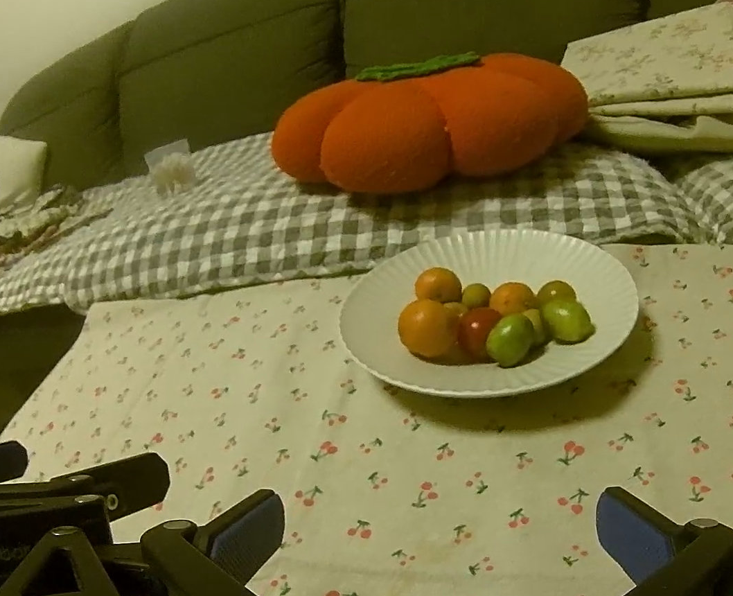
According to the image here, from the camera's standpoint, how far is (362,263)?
0.500 meters

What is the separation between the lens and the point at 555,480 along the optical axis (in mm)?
255

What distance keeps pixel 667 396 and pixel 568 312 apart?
8.5cm

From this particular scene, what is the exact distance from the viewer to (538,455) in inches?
10.76

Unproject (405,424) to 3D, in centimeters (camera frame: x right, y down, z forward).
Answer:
(2.5, 8.1, 32.5)

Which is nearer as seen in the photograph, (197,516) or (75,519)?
(75,519)

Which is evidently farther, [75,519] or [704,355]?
[704,355]

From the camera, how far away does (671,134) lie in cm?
52.4

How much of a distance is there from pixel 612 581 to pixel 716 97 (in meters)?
0.552

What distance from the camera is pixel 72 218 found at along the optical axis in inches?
38.27

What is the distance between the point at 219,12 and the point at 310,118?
0.737 m

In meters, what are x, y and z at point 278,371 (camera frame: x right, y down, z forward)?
(-0.070, 0.057, 0.403)

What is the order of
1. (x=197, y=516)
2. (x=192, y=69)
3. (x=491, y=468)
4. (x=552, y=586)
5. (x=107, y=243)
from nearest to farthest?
1. (x=552, y=586)
2. (x=491, y=468)
3. (x=197, y=516)
4. (x=107, y=243)
5. (x=192, y=69)

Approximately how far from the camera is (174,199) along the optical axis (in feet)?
2.377

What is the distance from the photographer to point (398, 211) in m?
0.516

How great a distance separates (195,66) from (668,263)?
3.439ft

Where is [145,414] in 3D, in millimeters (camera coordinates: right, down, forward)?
(-192, 93, 408)

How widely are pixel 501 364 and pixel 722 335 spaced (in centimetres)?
17.6

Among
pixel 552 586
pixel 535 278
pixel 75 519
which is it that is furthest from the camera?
pixel 535 278

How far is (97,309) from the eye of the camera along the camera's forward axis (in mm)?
589

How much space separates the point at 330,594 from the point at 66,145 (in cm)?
132.9

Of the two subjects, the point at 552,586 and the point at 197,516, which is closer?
the point at 552,586

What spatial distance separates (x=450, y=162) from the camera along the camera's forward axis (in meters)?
0.480
